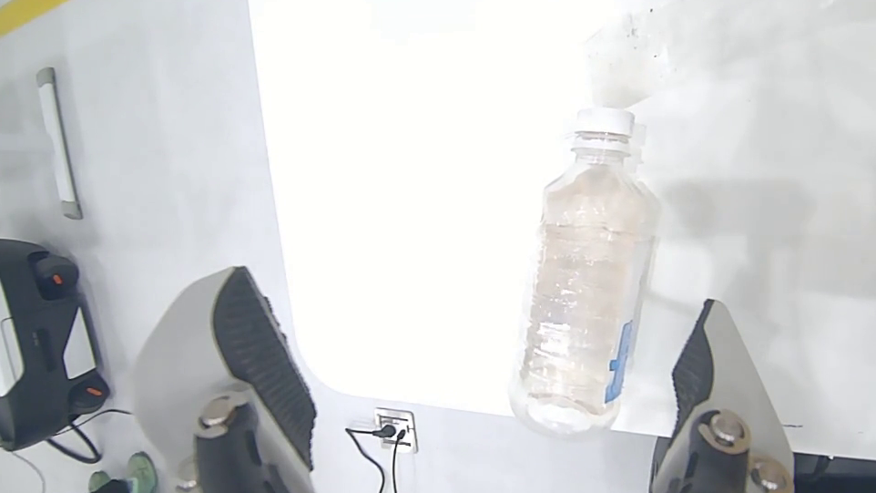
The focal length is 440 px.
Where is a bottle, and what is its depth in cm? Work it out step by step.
Location: (600, 217)
Edge pixels: (562, 434), (617, 108)
Apparent span = √((617 − 562)² + (434 − 108)²) = 331 px
Actual span ≈ 18.5 cm
Distance from the camera = focal length × actual span / apparent span = 440 × 18.5 / 331 = 24.6 cm
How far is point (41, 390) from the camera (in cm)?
132.6
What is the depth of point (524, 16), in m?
0.26
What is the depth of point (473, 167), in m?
0.29
